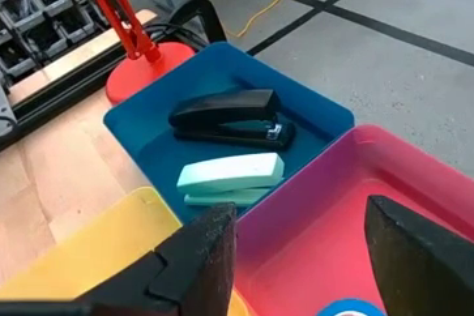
In image coordinates, the gripper lies on the following side of the pink bin at <302, 247>: left.
The way the pink bin at <302, 247> must go, vertically in the frame, to land at the blue tape roll at <349, 312> is down.
In the image, the sideways direction away from the blue tape roll at <349, 312> for the gripper is left.
